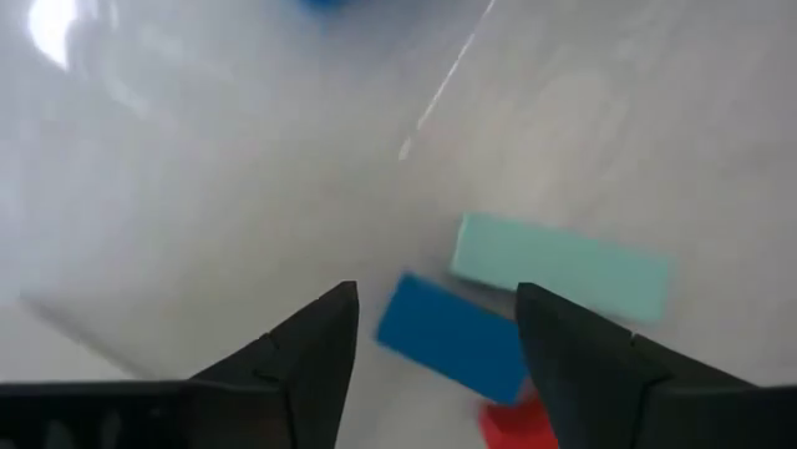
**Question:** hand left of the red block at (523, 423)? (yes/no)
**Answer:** Yes

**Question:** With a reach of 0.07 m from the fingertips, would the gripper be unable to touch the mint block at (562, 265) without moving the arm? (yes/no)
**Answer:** Yes

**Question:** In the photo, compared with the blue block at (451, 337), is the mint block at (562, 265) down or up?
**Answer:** Up

